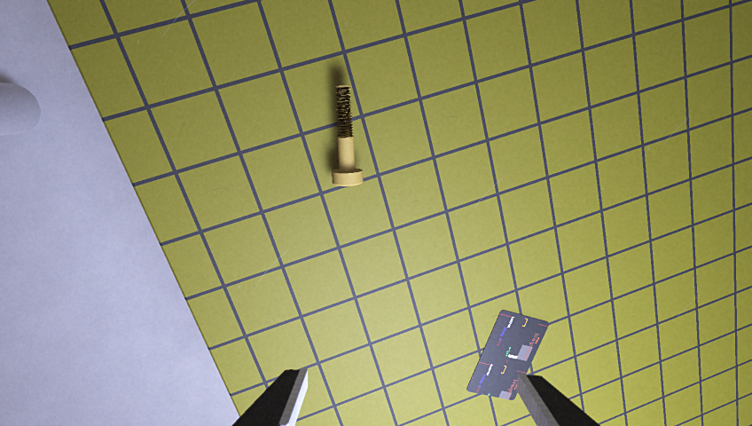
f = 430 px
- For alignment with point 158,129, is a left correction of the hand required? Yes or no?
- Yes.
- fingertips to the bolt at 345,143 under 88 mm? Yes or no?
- No.
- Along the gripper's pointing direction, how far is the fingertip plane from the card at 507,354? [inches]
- Around 10.2 in.
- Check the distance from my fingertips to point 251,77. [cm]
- Around 24.0 cm.
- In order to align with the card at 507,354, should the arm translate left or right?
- Right.
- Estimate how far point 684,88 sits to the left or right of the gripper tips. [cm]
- 24.9 cm right.
